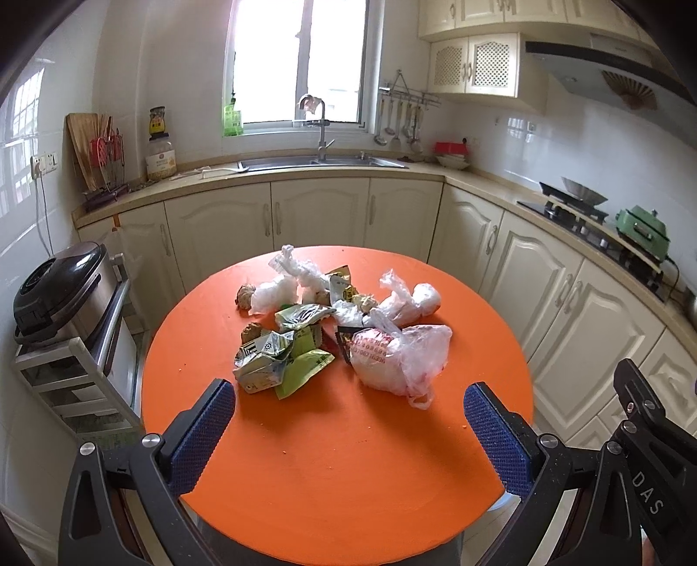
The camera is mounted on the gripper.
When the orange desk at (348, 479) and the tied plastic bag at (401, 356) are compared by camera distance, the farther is the tied plastic bag.
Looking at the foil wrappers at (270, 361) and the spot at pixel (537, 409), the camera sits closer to the foil wrappers at (270, 361).
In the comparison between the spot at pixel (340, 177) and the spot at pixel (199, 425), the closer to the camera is the spot at pixel (199, 425).
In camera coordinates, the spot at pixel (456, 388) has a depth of 11.9 inches.
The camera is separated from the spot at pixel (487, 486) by 7.8 inches.
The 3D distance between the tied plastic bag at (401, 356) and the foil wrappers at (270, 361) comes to 5.3 inches.
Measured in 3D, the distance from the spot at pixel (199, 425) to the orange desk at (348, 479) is 7.4 inches.
